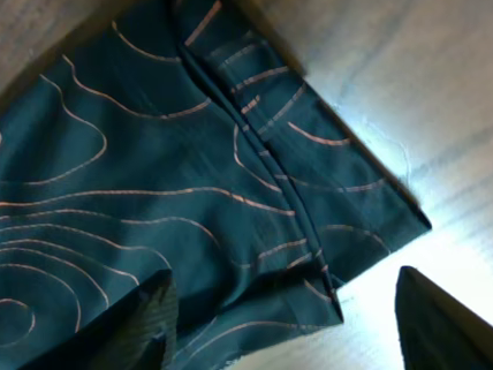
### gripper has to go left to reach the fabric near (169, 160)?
yes

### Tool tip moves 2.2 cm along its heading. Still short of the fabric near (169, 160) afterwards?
yes

